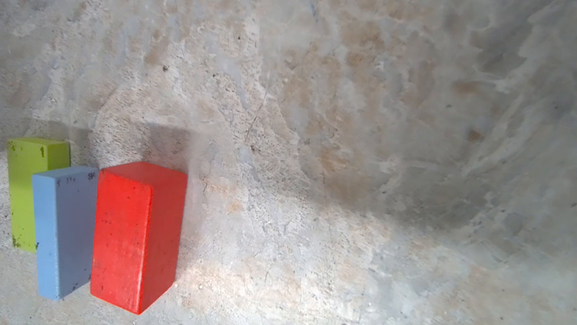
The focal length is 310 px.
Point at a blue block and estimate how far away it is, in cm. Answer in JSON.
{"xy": [64, 189], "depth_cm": 15.2}
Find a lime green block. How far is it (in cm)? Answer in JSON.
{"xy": [33, 154], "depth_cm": 17.0}
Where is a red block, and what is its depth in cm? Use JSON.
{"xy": [142, 189], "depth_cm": 13.5}
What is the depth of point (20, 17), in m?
0.179
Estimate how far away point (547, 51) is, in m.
0.111
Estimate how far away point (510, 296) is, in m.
0.124
